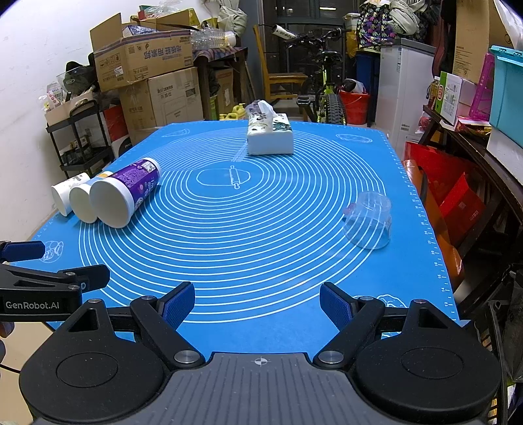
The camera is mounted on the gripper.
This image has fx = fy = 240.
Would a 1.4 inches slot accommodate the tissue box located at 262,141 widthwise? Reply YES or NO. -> NO
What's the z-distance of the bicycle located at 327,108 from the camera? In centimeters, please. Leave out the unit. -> 76.6
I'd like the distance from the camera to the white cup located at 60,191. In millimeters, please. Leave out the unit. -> 331
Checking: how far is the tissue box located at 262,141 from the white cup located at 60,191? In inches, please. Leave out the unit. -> 15.7
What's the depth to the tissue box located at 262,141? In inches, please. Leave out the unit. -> 17.7
